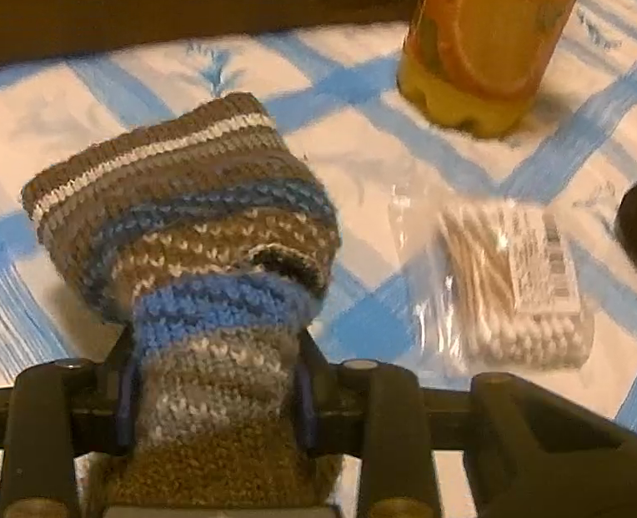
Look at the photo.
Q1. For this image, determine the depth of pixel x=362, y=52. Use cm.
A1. Approx. 37.7 cm

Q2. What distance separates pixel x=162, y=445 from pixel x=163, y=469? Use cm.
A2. Approx. 0.5 cm

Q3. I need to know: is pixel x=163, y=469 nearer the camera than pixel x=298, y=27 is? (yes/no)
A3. Yes

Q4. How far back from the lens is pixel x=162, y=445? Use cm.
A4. Approx. 10.0 cm

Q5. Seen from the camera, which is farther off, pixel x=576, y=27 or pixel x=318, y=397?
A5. Pixel x=576, y=27

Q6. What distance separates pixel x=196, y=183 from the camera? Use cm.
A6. Approx. 14.6 cm

